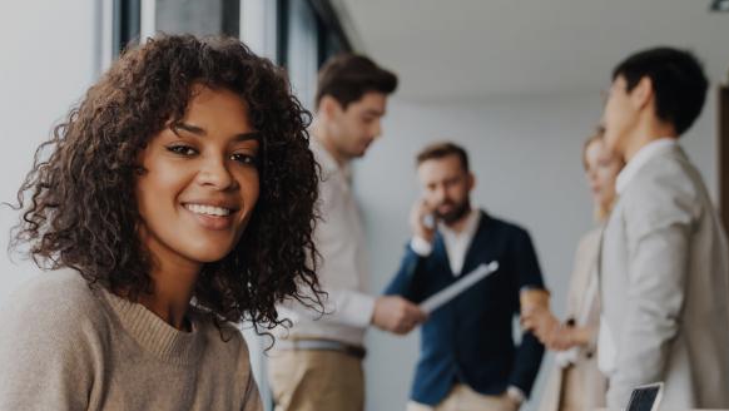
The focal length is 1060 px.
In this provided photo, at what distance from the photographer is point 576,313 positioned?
342 centimetres

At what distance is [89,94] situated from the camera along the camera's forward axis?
1.45 meters

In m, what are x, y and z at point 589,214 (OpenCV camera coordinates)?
(1.47, 0.06, 6.89)

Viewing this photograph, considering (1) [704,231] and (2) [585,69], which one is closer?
(1) [704,231]

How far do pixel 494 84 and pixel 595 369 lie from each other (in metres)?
4.08

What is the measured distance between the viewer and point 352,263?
2.90 meters

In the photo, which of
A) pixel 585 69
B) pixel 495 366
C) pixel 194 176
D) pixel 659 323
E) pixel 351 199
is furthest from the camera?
pixel 585 69

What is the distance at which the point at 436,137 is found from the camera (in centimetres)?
716

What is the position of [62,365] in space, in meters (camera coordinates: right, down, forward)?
(-0.33, 0.17, 1.15)

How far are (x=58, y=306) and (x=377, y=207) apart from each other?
5.92 meters

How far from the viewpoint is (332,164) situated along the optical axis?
9.44ft

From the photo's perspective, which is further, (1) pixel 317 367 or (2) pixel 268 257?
(1) pixel 317 367

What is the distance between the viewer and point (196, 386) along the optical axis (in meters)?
1.42

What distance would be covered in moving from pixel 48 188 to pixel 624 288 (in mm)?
1517

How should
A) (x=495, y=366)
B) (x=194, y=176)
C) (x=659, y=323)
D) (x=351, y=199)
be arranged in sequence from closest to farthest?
(x=194, y=176)
(x=659, y=323)
(x=351, y=199)
(x=495, y=366)

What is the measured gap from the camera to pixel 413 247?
372cm

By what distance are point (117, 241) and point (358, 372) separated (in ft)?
5.26

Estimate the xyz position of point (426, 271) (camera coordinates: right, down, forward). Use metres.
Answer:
(0.22, 0.24, 3.77)

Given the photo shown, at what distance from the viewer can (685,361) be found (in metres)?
2.43

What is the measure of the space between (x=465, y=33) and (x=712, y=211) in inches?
122

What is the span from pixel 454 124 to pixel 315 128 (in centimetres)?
416

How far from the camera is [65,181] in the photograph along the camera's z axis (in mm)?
1390
